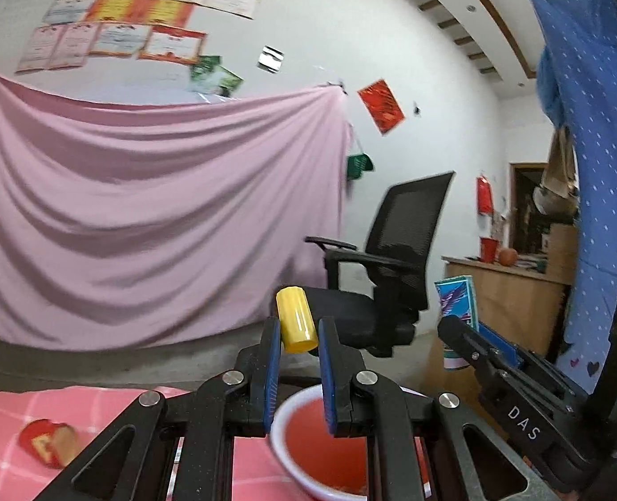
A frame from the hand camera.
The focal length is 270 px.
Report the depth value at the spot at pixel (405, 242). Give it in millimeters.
861 mm

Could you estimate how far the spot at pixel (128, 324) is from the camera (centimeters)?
83.1 cm

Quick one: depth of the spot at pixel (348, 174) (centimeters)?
129.7 cm

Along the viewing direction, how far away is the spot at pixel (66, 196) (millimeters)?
665 mm

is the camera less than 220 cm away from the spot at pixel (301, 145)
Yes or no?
yes

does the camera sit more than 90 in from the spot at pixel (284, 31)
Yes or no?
no

